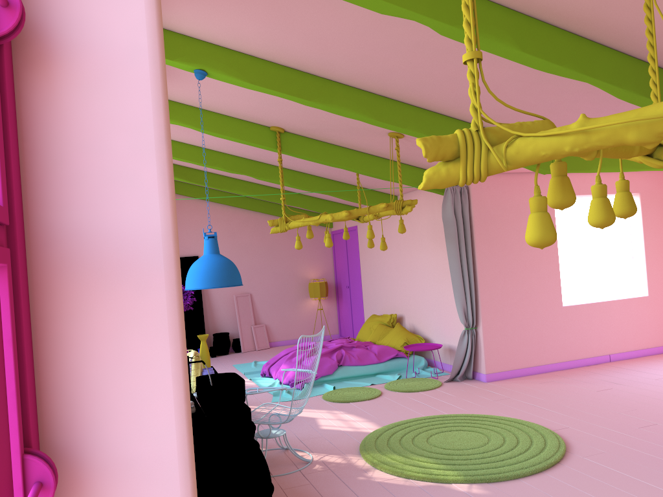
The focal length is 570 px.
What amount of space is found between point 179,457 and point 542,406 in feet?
21.4

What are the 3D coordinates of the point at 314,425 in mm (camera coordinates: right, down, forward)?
(-188, 1946, 6555)

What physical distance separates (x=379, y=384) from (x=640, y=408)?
3436mm

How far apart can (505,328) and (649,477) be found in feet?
12.5

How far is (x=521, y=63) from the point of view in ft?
13.3

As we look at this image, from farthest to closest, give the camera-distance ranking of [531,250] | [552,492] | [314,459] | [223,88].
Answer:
[531,250] → [223,88] → [314,459] → [552,492]

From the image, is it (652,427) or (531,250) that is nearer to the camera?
(652,427)

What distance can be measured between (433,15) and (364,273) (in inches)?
334

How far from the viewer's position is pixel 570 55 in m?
4.05

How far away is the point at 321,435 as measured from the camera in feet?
20.2

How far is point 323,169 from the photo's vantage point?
923 centimetres

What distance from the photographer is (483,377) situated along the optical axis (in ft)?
26.5

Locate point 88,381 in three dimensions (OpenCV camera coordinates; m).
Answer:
(-0.33, 0.17, 0.79)

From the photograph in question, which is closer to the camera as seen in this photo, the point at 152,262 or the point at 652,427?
the point at 152,262

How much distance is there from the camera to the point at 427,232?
933 centimetres

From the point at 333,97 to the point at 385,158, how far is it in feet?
8.20

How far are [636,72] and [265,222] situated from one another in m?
9.77

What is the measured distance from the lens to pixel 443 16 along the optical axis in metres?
3.72

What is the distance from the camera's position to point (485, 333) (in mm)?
8050

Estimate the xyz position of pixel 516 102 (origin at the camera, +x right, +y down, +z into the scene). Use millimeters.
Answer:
(1739, -1436, 5403)

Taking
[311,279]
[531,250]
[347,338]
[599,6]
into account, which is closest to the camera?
[599,6]

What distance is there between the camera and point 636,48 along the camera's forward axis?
4118mm
